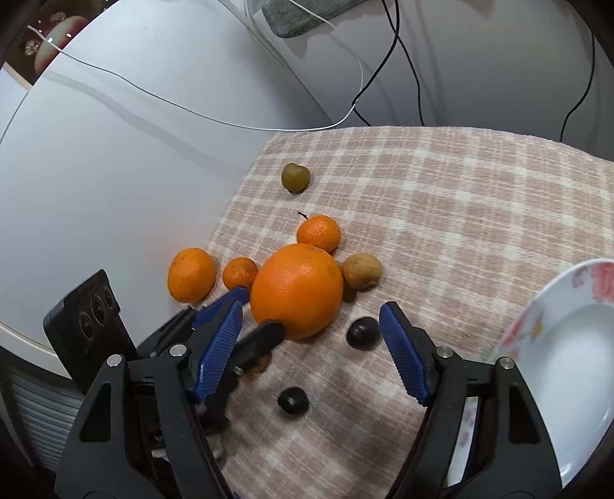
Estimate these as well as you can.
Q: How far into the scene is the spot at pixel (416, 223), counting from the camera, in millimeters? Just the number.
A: 171
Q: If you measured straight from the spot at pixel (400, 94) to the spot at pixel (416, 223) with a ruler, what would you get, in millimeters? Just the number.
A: 286
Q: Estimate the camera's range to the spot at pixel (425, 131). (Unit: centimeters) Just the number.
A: 19.9
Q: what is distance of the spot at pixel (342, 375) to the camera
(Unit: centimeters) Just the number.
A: 15.3
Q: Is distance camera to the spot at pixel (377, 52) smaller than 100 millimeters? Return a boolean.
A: False
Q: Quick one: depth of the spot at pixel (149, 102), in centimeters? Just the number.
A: 22.4
